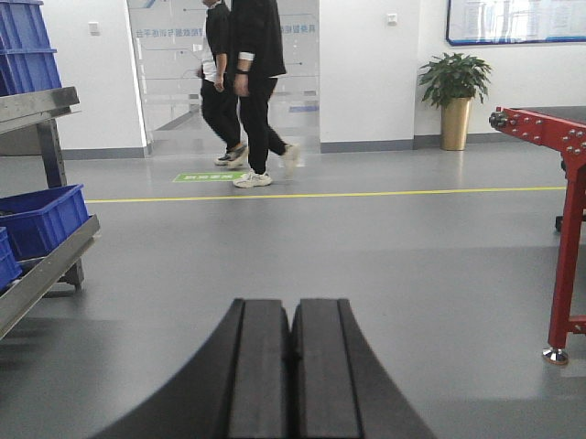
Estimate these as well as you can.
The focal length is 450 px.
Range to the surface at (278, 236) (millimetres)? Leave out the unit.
2574
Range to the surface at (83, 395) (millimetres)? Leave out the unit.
1418
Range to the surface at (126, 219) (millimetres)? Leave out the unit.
2916
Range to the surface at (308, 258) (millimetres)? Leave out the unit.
2281
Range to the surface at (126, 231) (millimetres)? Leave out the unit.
2717
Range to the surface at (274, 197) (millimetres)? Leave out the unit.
3265
